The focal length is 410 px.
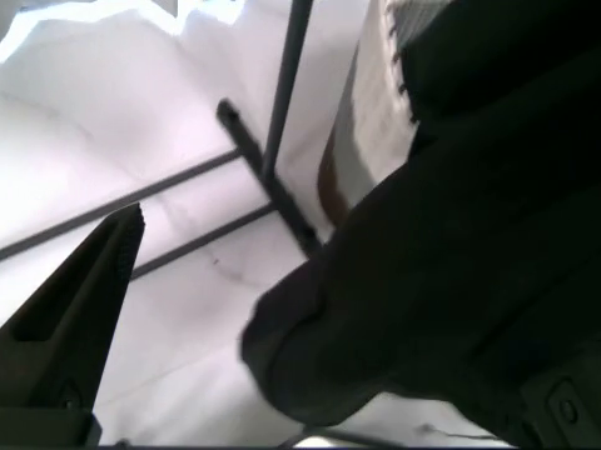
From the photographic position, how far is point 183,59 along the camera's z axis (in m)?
0.94

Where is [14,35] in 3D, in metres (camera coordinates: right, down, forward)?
(-0.646, -0.430, 0.864)

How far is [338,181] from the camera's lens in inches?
26.82

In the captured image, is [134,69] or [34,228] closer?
[34,228]

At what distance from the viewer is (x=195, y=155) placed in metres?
0.84

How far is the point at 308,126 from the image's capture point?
931mm

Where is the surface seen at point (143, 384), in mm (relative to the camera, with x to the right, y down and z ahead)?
(-254, 259, 639)

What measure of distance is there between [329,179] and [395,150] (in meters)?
0.29

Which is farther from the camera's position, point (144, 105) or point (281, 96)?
point (144, 105)

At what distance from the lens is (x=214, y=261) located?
0.75 meters

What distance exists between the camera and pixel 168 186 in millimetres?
794

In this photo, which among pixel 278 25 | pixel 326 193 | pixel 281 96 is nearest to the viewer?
pixel 281 96

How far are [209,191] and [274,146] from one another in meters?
0.17

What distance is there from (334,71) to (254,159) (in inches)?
13.59

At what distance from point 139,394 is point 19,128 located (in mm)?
582

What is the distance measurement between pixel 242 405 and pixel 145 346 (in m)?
0.19

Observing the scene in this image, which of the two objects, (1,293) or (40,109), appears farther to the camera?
(40,109)

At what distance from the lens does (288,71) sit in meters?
0.57

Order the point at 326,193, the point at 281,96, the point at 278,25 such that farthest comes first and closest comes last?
the point at 278,25
the point at 326,193
the point at 281,96

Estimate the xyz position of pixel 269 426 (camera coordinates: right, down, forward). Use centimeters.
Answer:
(-5.0, 33.0, 65.9)

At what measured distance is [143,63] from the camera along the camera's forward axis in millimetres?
908

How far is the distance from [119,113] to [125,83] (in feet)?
0.28

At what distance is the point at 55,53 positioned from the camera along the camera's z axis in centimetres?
86.9
